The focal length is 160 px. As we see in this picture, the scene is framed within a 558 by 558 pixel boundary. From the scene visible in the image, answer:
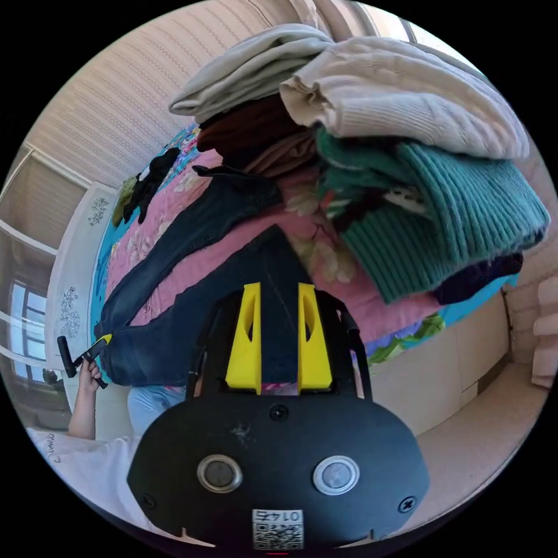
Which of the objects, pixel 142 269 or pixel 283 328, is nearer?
pixel 283 328

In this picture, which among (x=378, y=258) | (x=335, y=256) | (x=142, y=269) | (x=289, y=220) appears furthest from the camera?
(x=142, y=269)

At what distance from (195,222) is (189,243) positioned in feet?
0.238

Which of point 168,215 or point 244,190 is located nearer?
point 244,190

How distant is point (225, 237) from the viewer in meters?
0.316

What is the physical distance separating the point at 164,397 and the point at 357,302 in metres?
0.720

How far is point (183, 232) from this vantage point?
382 millimetres

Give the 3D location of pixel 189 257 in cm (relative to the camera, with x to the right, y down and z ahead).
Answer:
(-21.2, -6.3, 34.6)

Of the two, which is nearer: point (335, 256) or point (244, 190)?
point (335, 256)

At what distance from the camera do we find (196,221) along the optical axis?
0.373 metres

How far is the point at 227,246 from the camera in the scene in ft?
1.013

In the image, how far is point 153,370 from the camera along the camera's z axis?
0.336 m

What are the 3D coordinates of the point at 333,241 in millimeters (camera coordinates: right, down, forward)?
(82, -66, 238)

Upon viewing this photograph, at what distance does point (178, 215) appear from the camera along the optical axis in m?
0.417

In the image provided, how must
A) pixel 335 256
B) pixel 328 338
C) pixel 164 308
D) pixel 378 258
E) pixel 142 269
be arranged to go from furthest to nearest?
1. pixel 142 269
2. pixel 164 308
3. pixel 335 256
4. pixel 378 258
5. pixel 328 338

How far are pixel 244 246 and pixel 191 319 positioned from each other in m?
0.184

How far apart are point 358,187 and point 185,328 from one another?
37.1 cm

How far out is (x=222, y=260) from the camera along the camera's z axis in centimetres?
30.5

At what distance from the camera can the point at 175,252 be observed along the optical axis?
1.165ft

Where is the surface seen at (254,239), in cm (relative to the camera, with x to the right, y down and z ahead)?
(-4.6, -8.1, 28.6)

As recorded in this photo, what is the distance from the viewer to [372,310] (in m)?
0.197

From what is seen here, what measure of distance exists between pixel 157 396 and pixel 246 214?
69.8 centimetres

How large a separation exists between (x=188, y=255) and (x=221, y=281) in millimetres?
140
